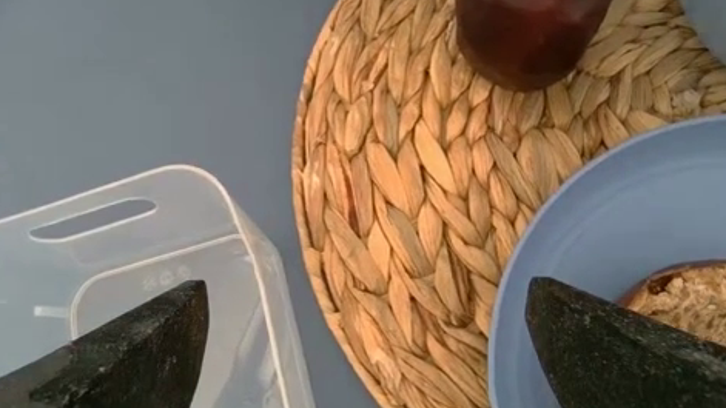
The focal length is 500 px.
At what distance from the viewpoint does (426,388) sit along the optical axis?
217 mm

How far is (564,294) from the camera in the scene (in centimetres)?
9.7

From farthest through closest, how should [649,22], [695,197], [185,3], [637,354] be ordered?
1. [185,3]
2. [649,22]
3. [695,197]
4. [637,354]

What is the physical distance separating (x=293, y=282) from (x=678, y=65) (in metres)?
0.21

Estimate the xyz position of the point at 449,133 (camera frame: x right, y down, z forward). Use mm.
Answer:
(41, -34, 246)

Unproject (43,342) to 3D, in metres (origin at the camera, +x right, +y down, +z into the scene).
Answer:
(-0.162, 0.070, 0.240)

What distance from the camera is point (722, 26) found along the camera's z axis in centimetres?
19.3

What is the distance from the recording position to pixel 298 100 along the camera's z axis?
269 millimetres

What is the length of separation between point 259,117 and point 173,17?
0.296ft

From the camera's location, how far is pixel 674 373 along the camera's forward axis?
0.230ft

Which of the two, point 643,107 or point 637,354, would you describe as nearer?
point 637,354

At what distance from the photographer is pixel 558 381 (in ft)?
0.32

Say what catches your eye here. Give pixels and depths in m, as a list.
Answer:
- plate (668,244): 0.209 m

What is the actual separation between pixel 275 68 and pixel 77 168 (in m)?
0.13

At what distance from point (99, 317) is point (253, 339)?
0.09 metres

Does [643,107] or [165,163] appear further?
[165,163]

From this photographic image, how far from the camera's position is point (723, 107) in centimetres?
23.0

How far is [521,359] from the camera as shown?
0.20 m
